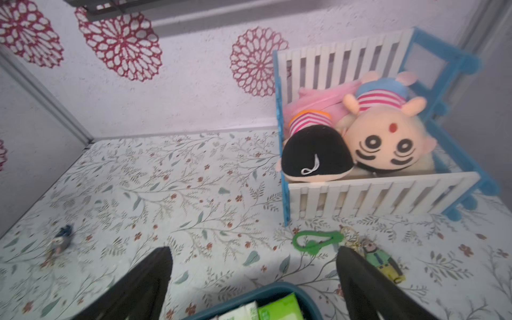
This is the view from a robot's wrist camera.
Measured left/right from the fingertips, the green clip seen at (x=313, y=246) sits 10.7 cm right.
The fingertips would draw level with the green clip seen at (x=313, y=246) after a forward move of 16.1 cm.
